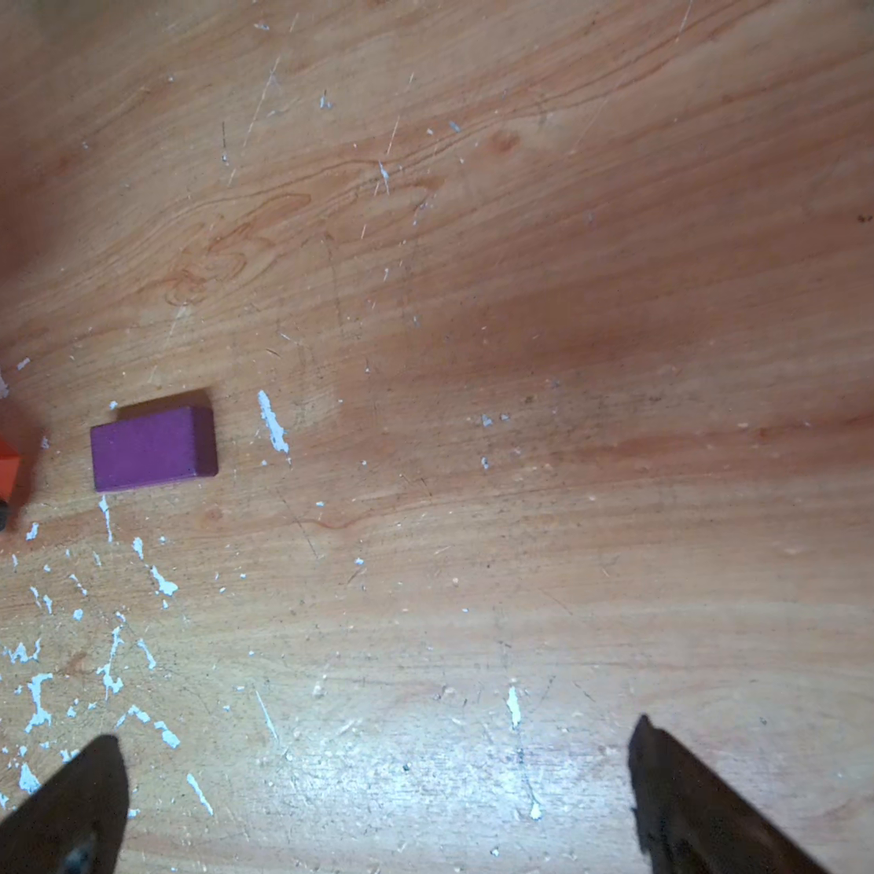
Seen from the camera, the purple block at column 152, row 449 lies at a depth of 233 millimeters.
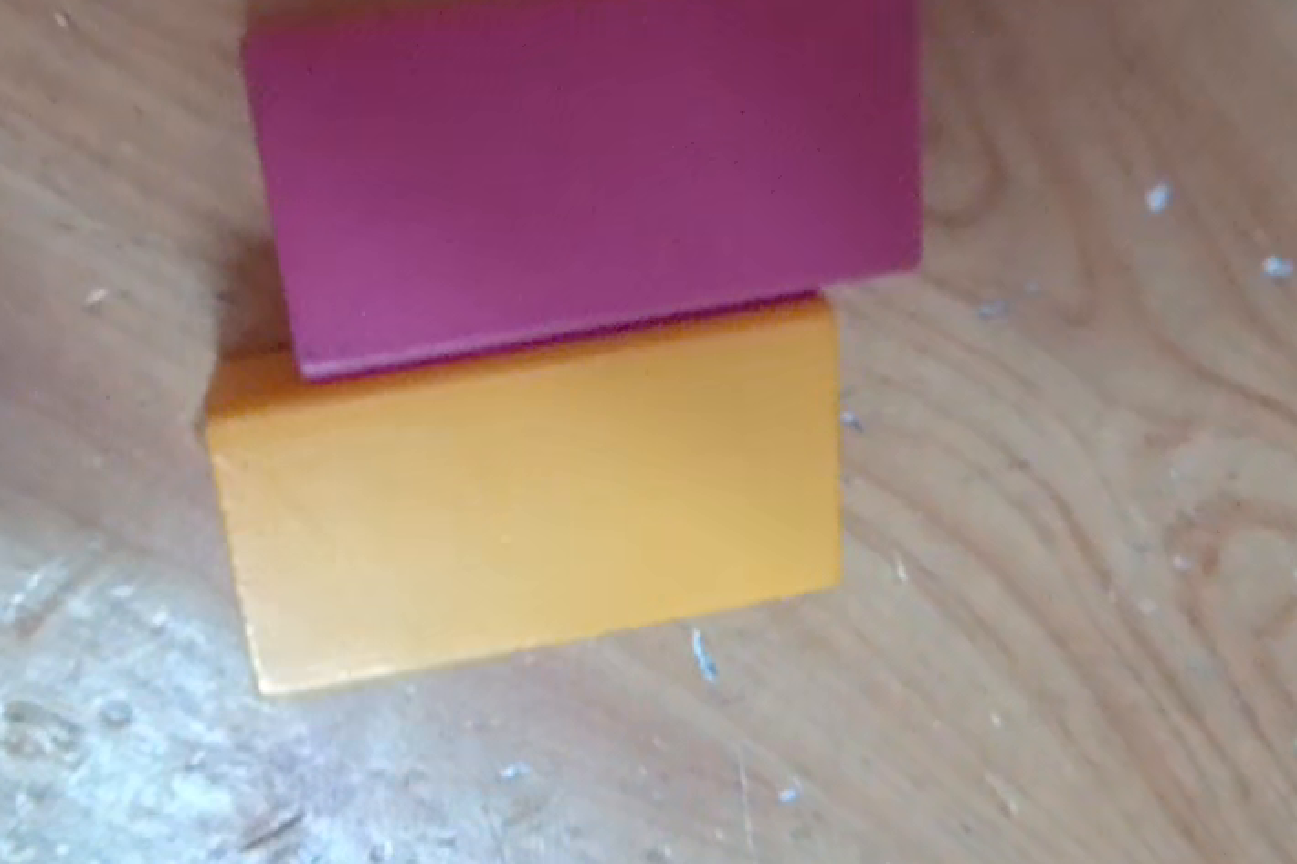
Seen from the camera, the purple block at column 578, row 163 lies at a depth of 108 millimeters.
